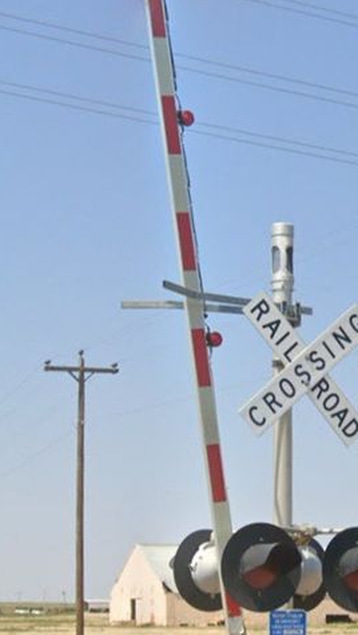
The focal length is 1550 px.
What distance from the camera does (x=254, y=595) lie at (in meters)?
8.08

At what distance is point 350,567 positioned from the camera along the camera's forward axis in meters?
8.51

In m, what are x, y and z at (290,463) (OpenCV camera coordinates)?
(0.63, 0.82, 8.64)

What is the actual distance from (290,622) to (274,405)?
1.19m

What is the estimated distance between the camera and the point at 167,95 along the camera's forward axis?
9154mm

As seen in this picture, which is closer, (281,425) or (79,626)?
(281,425)

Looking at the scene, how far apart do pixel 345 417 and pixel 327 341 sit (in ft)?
1.45

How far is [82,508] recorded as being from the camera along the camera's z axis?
35.0m

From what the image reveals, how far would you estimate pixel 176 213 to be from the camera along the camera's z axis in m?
9.06

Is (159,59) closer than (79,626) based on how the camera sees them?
Yes

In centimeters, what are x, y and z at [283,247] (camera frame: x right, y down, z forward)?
(63, -42, 931)

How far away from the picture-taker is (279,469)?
864cm

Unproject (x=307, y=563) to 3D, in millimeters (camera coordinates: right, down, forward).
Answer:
(710, 1354, 8456)

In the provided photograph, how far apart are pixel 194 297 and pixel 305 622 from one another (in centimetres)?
197

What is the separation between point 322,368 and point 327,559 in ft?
3.51

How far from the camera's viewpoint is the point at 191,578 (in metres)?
8.95

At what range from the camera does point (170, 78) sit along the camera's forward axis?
9.19 metres

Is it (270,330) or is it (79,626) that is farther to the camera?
(79,626)

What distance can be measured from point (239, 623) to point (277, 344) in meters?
1.60

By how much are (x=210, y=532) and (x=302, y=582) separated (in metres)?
0.85

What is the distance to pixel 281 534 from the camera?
820 centimetres
